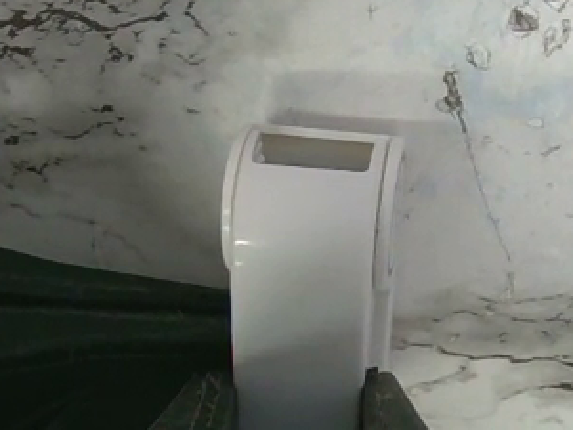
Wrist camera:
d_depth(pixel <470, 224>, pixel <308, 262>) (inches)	0.9
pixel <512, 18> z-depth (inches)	5.3
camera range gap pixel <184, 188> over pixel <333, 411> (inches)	1.1
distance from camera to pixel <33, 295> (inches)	5.3
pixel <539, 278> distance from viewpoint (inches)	6.0
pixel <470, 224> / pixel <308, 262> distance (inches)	1.5
